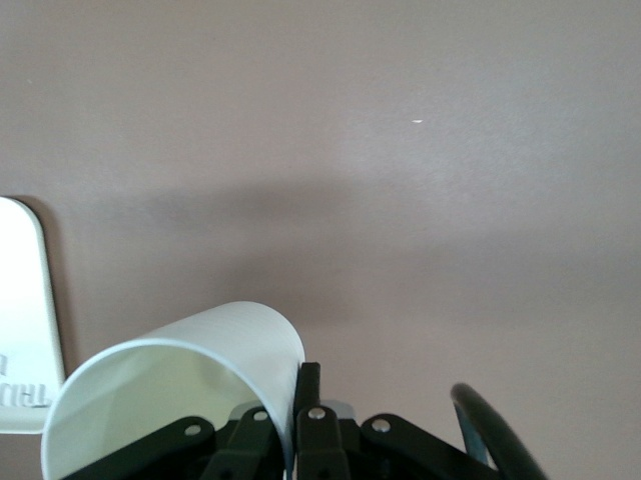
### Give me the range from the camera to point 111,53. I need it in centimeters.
30.8 cm from the camera.

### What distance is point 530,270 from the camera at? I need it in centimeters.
I'd say 30.3 cm.

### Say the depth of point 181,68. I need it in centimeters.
30.5 cm, roughly.

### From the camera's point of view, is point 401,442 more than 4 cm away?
Yep.

